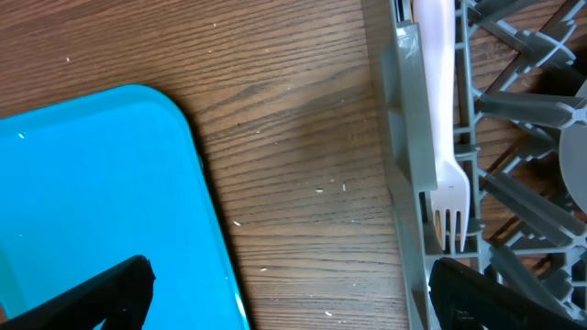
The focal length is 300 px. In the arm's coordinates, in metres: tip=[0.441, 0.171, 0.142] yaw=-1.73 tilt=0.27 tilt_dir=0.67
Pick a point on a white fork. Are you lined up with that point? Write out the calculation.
White fork: at (455, 188)
Spot straight below the gripper: (328, 163)
Error right in the picture ≈ 0.080 m
Error up in the picture ≈ -0.001 m
Picture right, in the arm's axes = (cos(yaw), sin(yaw)) = (cos(-1.73), sin(-1.73)) = (-0.159, -0.987)
Picture up, in the arm's axes = (-sin(yaw), cos(yaw)) = (0.987, -0.159)
Move = error right × picture right + error up × picture up = 0.080 × (-0.159, -0.987) + (-0.001) × (0.987, -0.159) = (-0.014, -0.079) m
Target = tip + move = (0.441, 0.171) + (-0.014, -0.079) = (0.427, 0.092) m
Length of the move = √((-0.014)² + (-0.079)²) = 0.080 m
Lined up (within 0.02 m)? 0.080 ≥ 0.02, so no
